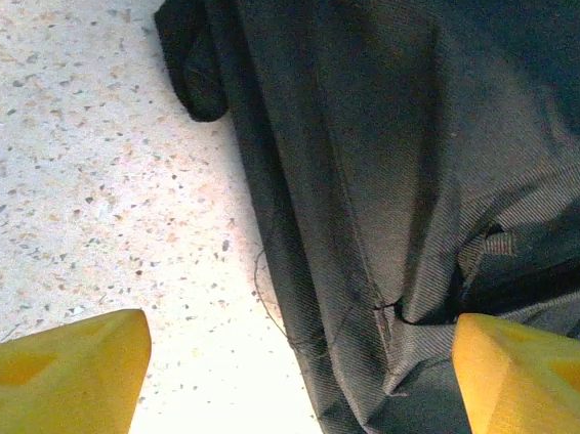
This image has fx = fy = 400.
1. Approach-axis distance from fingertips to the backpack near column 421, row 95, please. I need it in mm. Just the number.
77
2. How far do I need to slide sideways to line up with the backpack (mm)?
right by 43
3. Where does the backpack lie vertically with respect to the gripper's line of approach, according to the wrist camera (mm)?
up by 37
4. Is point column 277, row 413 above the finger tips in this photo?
no
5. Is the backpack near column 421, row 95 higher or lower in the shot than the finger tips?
higher
